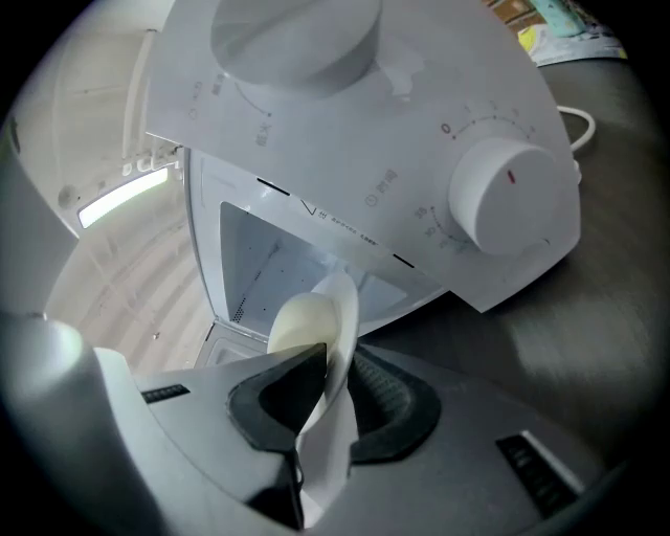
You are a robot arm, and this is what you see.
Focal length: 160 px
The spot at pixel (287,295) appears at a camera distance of 39.0 centimetres.
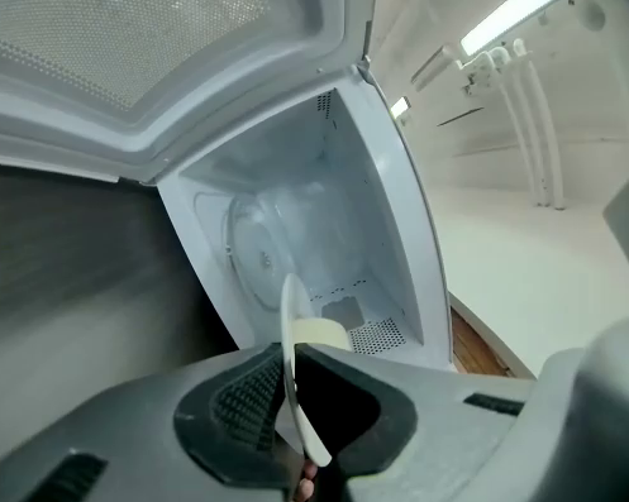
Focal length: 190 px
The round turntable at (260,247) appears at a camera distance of 31.3 centimetres.
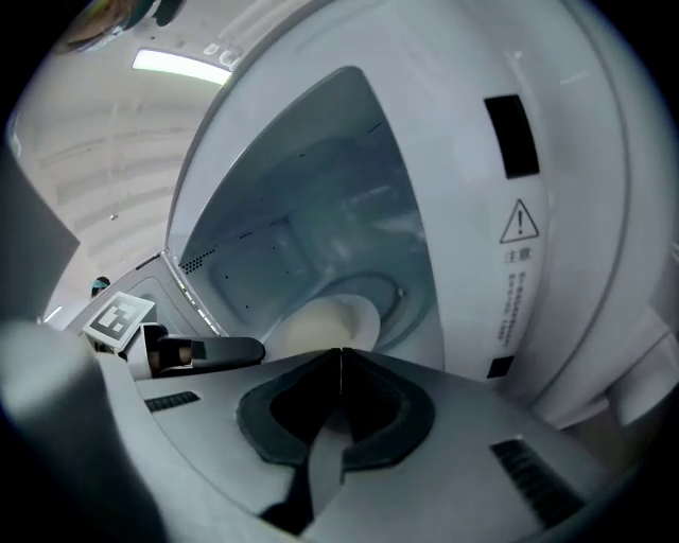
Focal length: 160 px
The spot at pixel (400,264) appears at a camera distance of 28.1 centimetres.
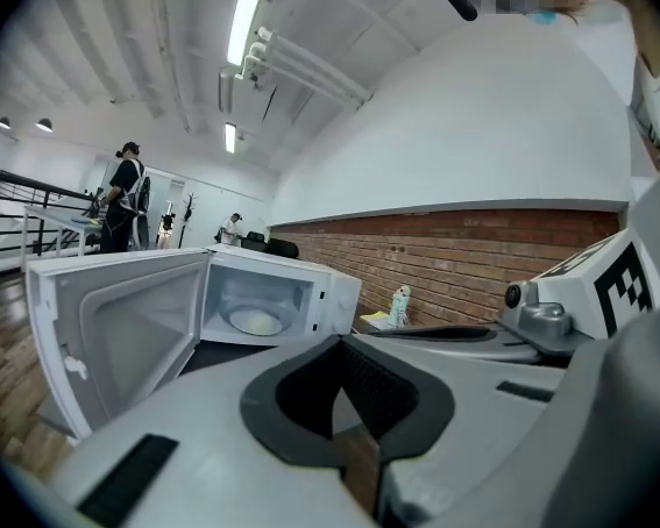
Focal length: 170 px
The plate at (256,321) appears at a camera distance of 48.0 centimetres.
